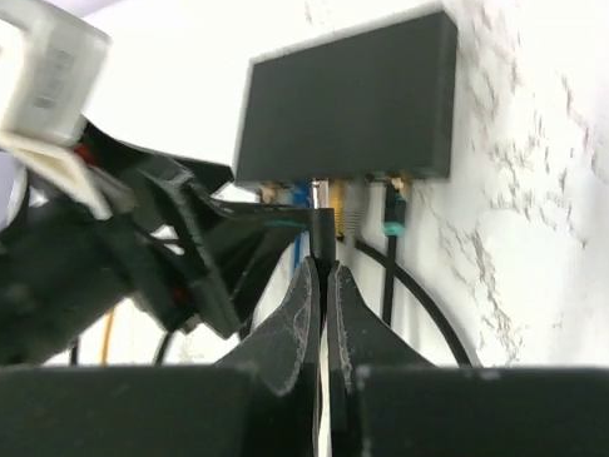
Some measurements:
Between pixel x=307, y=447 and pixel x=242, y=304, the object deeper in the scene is pixel x=242, y=304.
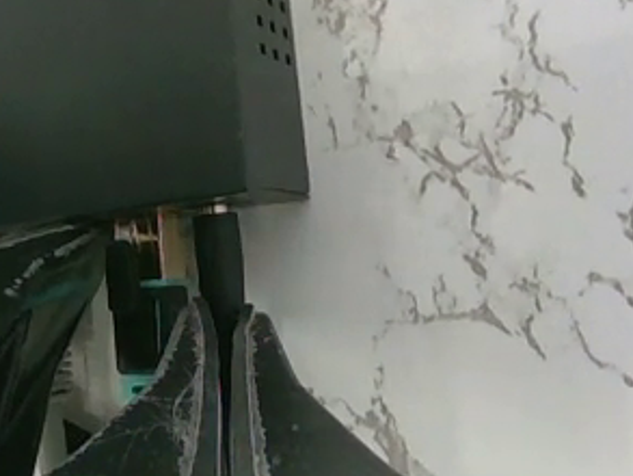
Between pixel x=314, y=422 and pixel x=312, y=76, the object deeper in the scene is pixel x=312, y=76.
